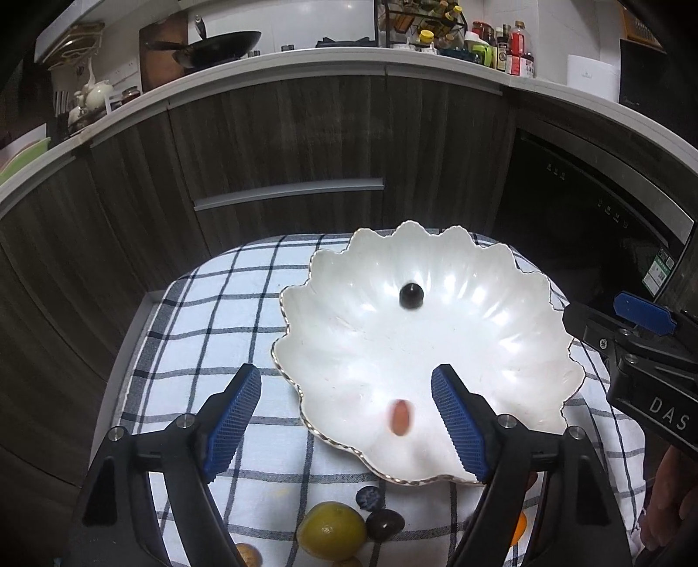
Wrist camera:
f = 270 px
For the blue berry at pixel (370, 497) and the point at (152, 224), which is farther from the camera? The point at (152, 224)
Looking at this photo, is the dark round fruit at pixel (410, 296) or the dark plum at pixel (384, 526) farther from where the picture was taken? The dark round fruit
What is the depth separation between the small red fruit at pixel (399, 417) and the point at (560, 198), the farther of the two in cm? Approx. 26.0 cm
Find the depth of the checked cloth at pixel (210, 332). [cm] Approx. 28.2 cm
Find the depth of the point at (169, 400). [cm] Approx. 21.8 cm
